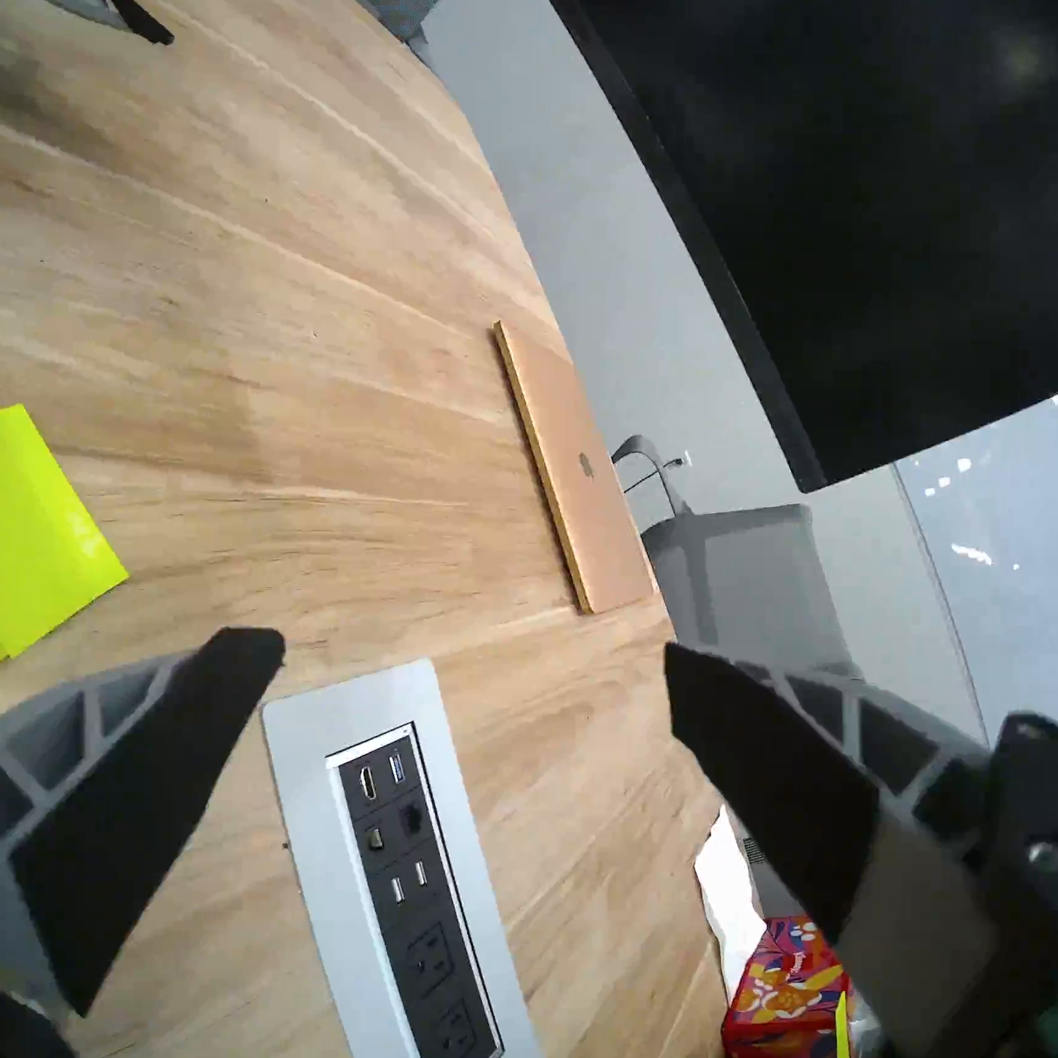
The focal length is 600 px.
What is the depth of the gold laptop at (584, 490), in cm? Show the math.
Real span ~ 30.2 cm
Endpoints: (538, 342), (620, 605)
Apparent span = sqrt((620 - 538)**2 + (605 - 342)**2) = 275 px
Distance from the camera = focal length * real span / apparent span = 600 * 30.2 / 275 = 65.9 cm
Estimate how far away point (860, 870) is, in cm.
6.0
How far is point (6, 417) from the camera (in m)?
0.198
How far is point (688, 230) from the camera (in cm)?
30.9
